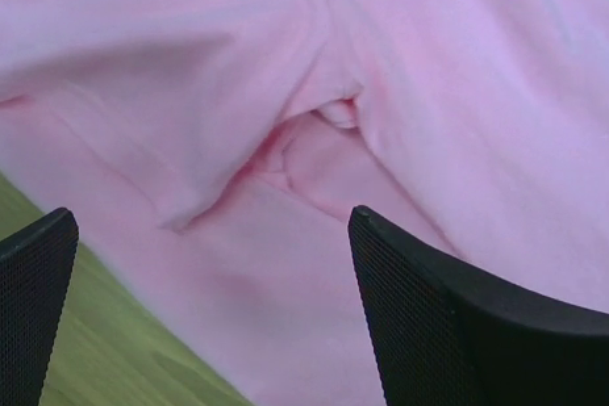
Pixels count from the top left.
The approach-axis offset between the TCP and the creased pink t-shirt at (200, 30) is 104 mm.
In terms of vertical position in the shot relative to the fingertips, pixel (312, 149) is further up.
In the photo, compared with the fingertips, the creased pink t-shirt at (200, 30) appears higher.
